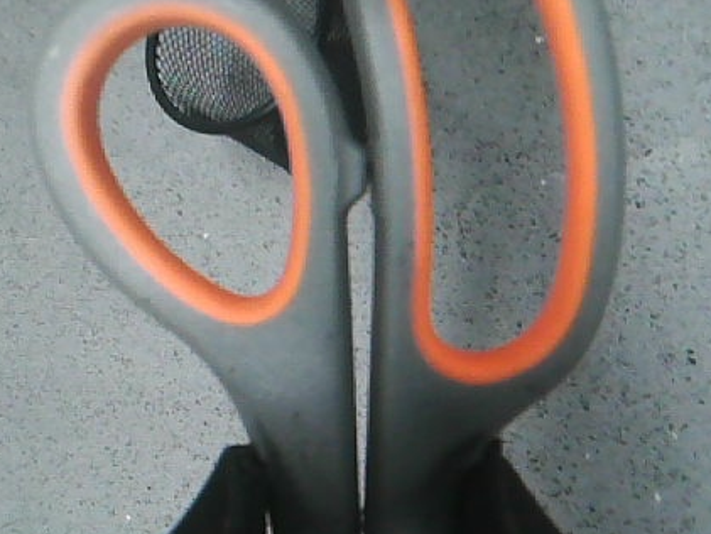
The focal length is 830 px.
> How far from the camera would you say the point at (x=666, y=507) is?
Its depth is about 0.318 m.
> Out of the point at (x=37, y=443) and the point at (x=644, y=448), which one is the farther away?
The point at (x=37, y=443) is the more distant one.
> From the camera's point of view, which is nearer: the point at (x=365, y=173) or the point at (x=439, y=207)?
The nearer one is the point at (x=365, y=173).
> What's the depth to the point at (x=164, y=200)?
0.470 m.
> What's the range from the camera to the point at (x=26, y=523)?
0.464 m.
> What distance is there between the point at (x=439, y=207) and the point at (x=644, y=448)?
Close to 0.140 m.
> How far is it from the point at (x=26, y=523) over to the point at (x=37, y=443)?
It's about 0.043 m.
